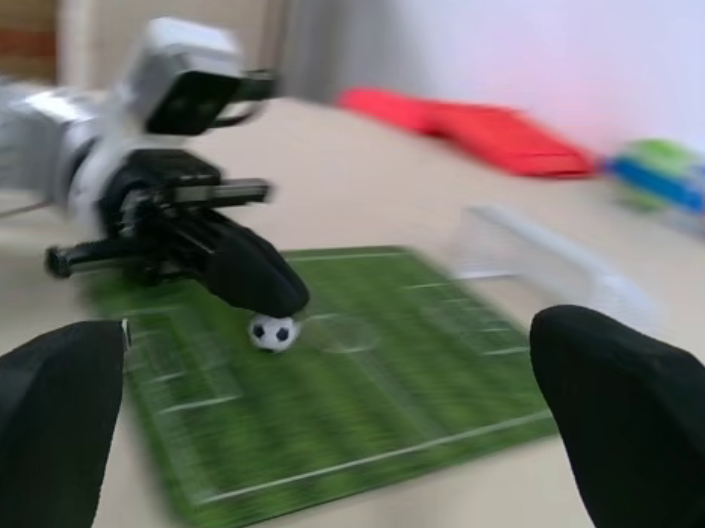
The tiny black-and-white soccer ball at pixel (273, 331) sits 269 mm from the camera.
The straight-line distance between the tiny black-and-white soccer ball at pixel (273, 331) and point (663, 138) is 712 mm.
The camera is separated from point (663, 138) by 800 mm.
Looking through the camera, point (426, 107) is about 844 mm away.
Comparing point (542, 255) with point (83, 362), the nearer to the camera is point (83, 362).
